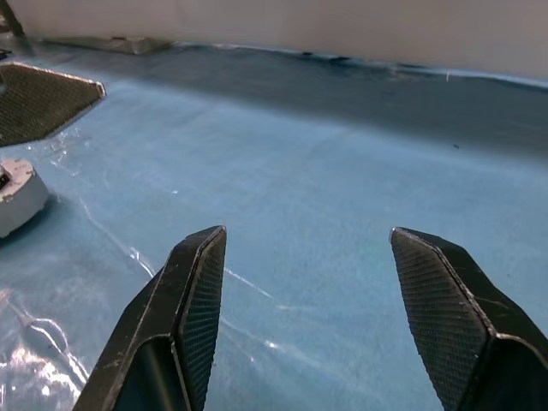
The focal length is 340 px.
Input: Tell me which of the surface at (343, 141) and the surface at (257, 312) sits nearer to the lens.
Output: surface at (257, 312)
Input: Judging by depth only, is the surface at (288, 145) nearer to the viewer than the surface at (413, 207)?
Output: No
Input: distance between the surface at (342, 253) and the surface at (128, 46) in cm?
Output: 82.6
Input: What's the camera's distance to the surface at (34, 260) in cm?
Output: 25.1
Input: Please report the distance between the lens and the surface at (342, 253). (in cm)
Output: 22.7
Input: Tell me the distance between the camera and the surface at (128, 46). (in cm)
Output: 81.4
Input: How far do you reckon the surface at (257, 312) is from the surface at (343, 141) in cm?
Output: 21.2
